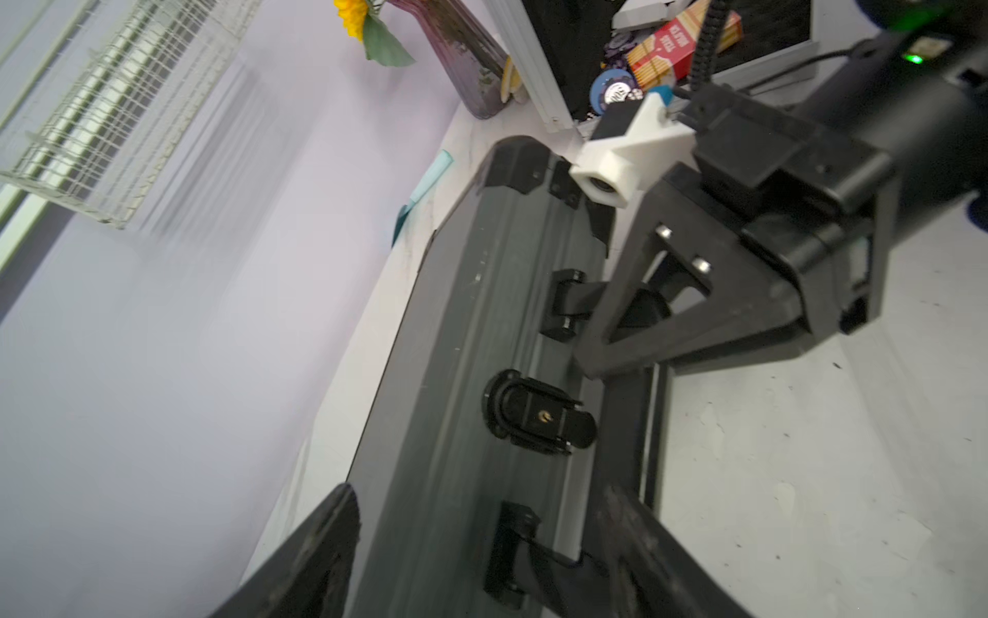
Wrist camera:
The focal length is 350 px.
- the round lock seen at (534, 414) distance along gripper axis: 68 mm
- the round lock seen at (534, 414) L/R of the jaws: Right
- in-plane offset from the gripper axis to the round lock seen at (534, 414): Right: 23 mm; down: 35 mm
